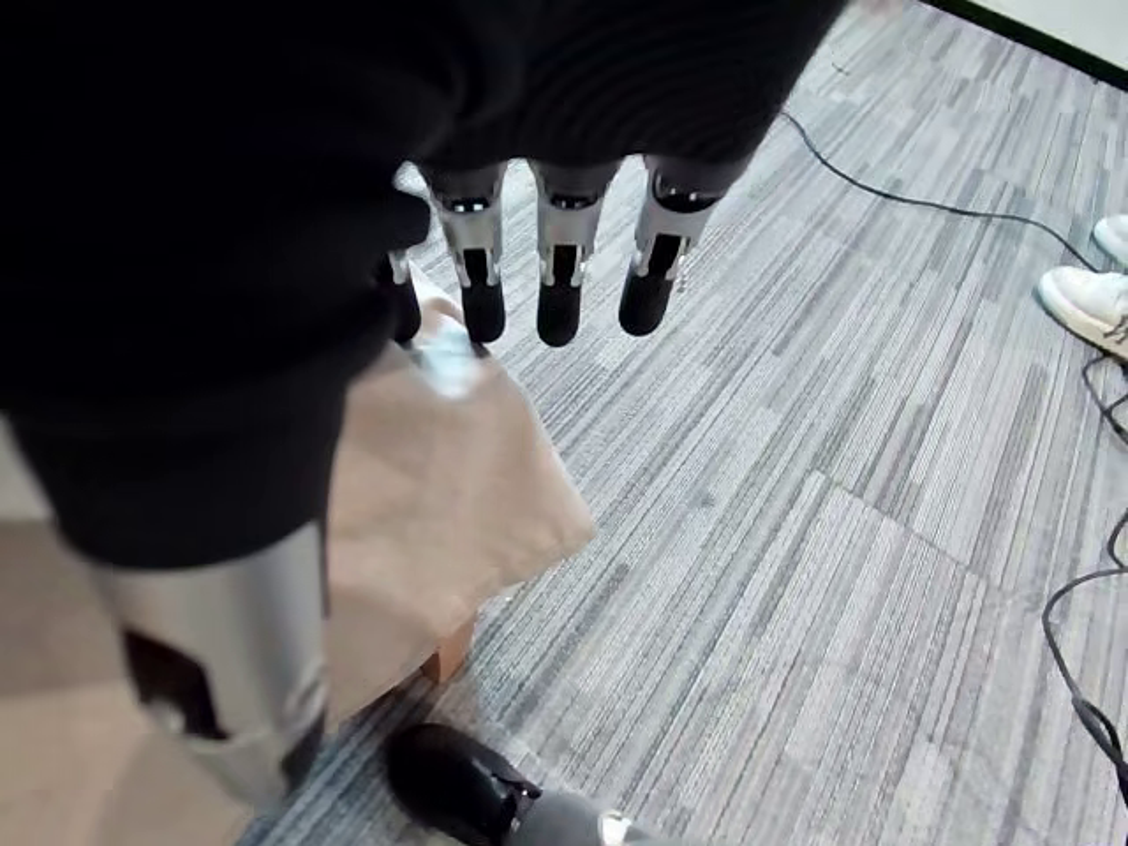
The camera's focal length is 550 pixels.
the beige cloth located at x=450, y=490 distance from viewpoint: 69.5 cm
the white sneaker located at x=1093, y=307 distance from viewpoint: 5.3 cm
